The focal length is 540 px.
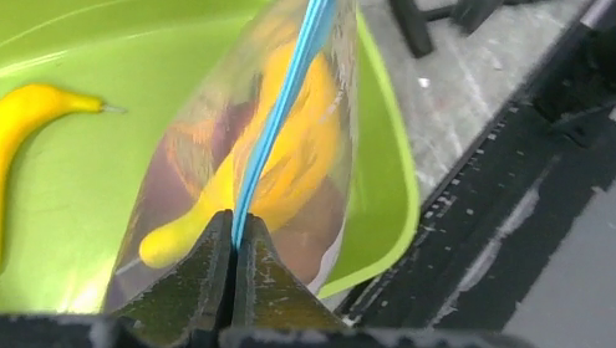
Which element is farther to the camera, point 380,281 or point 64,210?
point 380,281

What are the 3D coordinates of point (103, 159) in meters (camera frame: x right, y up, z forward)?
(-0.170, 0.012, 0.433)

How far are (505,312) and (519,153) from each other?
0.149 metres

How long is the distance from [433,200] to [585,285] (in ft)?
0.533

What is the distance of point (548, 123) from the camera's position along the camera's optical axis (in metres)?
0.542

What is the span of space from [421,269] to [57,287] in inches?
12.00

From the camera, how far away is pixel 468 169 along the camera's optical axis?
20.23 inches

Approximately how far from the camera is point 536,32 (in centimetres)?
56.6

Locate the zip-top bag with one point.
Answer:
[199,154]

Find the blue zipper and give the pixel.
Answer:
(293, 65)

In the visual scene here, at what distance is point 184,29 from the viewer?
469 millimetres

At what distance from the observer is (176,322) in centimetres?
7.5

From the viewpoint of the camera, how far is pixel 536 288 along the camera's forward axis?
505mm

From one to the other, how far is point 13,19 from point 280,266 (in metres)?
0.389

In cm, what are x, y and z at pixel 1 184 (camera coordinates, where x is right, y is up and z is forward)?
(-23.2, -0.8, 38.8)

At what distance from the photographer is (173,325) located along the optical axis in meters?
0.075

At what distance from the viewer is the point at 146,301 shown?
0.085 metres

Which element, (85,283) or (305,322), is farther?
(85,283)

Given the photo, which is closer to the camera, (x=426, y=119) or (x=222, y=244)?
(x=222, y=244)
